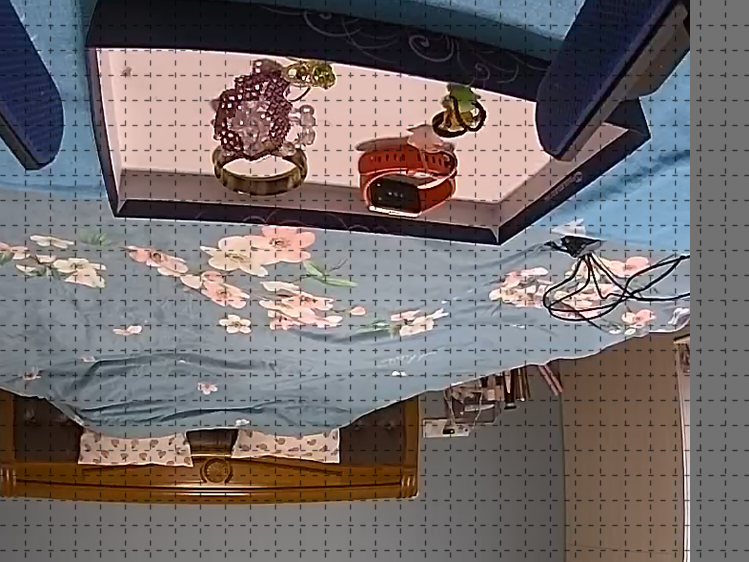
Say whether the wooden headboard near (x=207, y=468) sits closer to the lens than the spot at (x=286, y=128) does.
No
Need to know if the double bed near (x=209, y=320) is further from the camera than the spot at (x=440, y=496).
No
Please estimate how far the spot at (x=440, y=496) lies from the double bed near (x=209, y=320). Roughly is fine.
Just about 6 ft.
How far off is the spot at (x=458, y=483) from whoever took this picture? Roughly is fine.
I'd estimate 9 ft.
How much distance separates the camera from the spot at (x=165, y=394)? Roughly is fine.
About 6 ft from the camera.
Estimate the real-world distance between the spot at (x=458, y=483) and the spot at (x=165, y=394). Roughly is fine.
~5 ft
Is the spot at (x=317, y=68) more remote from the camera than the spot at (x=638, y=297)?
No
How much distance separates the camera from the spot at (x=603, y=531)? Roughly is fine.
Looks like 8 ft.
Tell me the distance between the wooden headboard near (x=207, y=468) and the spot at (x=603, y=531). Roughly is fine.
Somewhere around 6 ft.
